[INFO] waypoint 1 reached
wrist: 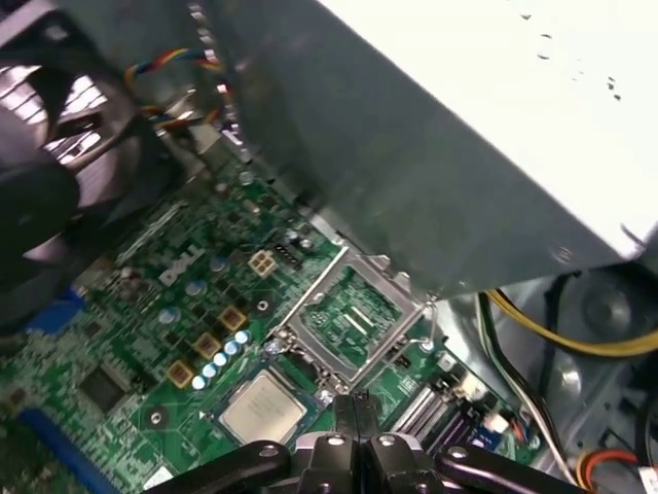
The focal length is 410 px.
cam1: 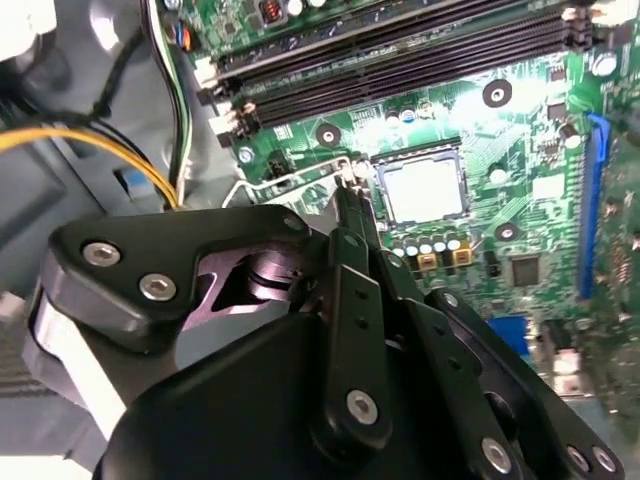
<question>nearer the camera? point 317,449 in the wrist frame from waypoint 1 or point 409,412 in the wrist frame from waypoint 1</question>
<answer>Point 317,449 in the wrist frame from waypoint 1</answer>
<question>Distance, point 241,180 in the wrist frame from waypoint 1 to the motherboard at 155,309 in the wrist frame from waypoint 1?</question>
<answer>About 8.2 centimetres</answer>
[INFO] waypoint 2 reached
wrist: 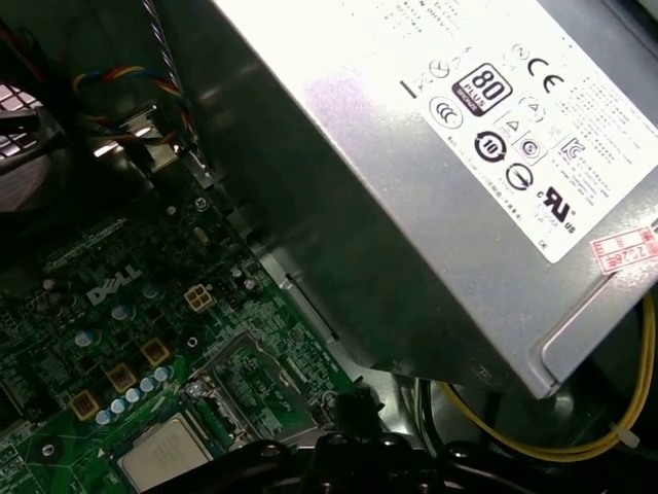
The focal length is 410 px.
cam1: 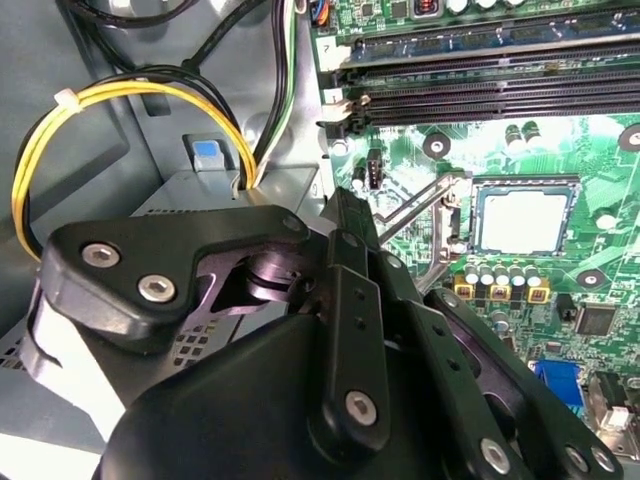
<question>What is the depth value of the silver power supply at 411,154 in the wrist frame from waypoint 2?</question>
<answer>About 7.8 centimetres</answer>
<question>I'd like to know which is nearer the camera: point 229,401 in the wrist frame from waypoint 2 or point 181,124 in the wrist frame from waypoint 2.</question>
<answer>Point 181,124 in the wrist frame from waypoint 2</answer>
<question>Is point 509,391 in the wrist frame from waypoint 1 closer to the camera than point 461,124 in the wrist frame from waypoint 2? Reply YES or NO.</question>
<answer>NO</answer>
